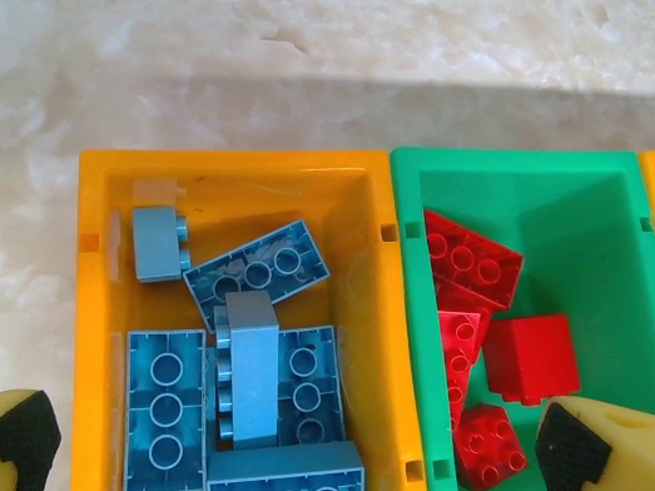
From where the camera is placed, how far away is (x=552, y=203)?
271mm

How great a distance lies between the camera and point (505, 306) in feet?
0.856

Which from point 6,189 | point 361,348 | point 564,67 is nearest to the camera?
point 361,348

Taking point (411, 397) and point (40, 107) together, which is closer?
point (411, 397)

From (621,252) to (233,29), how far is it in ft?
0.765

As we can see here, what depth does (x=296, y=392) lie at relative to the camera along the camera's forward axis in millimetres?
227

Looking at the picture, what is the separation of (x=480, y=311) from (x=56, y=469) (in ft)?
0.711

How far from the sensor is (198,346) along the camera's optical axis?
20.2 centimetres

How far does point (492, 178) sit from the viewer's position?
223mm

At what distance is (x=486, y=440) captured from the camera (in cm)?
24.8

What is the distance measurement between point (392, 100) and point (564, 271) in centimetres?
13.5

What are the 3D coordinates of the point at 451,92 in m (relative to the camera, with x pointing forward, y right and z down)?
(0.310, 0.077, -0.095)

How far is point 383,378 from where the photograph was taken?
192 millimetres

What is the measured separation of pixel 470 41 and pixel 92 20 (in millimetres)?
230

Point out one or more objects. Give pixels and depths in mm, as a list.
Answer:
- green bin (581, 222): 255 mm

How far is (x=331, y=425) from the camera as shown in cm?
22.9

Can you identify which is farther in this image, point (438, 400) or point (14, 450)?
point (438, 400)

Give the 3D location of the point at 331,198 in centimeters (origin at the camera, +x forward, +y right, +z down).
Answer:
(22.5, 0.1, -2.1)
